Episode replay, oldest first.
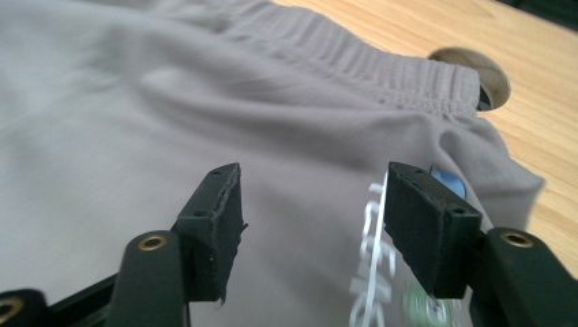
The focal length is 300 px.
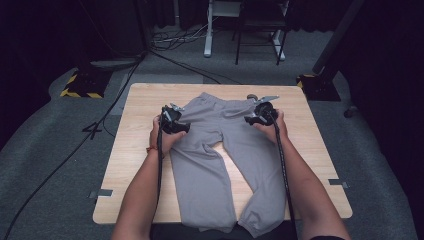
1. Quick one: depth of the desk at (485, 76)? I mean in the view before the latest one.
17.8 centimeters
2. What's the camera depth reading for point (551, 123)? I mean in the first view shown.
16.4 centimeters
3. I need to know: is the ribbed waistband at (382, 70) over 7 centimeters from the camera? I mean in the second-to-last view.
yes
